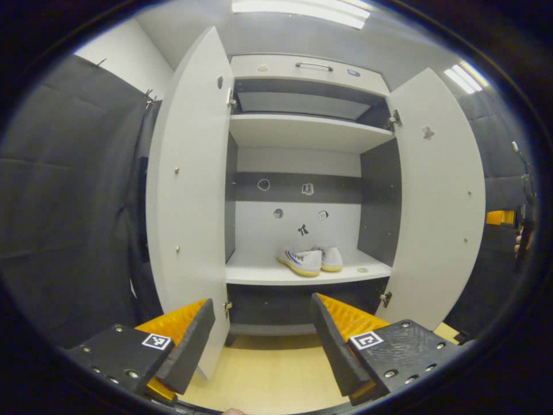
Distance of the shoe cabinet located at x=305, y=132 from the lens? Answer in a sentence.
Answer: Seen from the camera, the shoe cabinet located at x=305, y=132 lies at a depth of 52.7 centimeters.
Which object, the surface at x=159, y=191 or the surface at x=189, y=279, has more distance to the camera? Answer in a sentence.
Answer: Of the surface at x=159, y=191 and the surface at x=189, y=279, the camera is farther from the surface at x=189, y=279.
How far does the camera sit from the surface at x=244, y=204? Answer in a sentence.
Answer: The surface at x=244, y=204 sits 68.1 centimeters from the camera.
Q: distance between the surface at x=159, y=191 and the surface at x=230, y=319? Answer in a sentence.
Answer: Taking depth into account, the surface at x=159, y=191 and the surface at x=230, y=319 are 56.1 centimeters apart.
Which is at a greater distance from the camera, the surface at x=230, y=319 or the surface at x=246, y=116? Answer in a sentence.
Answer: Of the two, the surface at x=230, y=319 and the surface at x=246, y=116, the farther is the surface at x=230, y=319.
Please tell me the depth of the surface at x=370, y=98 as seen from the camera. Answer in a sentence.
Answer: Seen from the camera, the surface at x=370, y=98 lies at a depth of 48.6 centimeters.
From this vantage point, how far off is the surface at x=401, y=152? Answer in a sentence.
Answer: The surface at x=401, y=152 appears at a camera distance of 45.4 centimeters.
